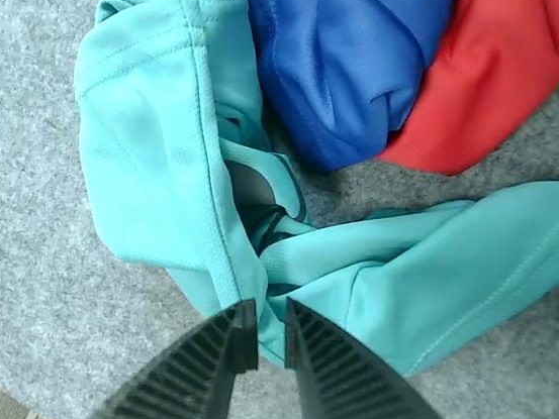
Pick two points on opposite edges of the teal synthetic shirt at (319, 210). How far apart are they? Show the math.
Real span ~ 20.1 cm
Edge pixels: (76, 75), (509, 316)
Span in the image = sqrt((509 - 76)**2 + (316 - 75)**2) = 496 px
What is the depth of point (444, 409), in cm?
21.5
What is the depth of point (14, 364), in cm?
27.1
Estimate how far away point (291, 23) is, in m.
0.189
